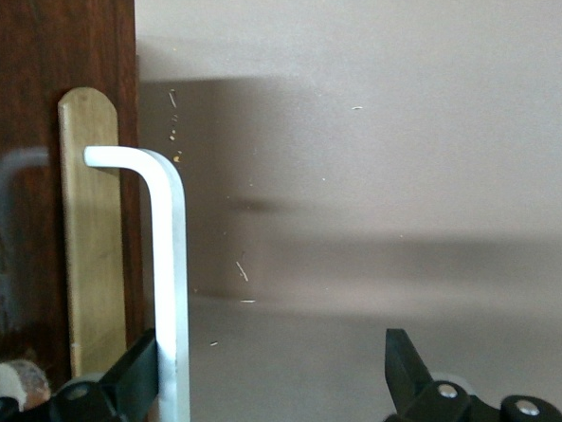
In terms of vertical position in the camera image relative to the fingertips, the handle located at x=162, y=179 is further up.
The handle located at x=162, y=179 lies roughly 8.5 cm from the fingertips.
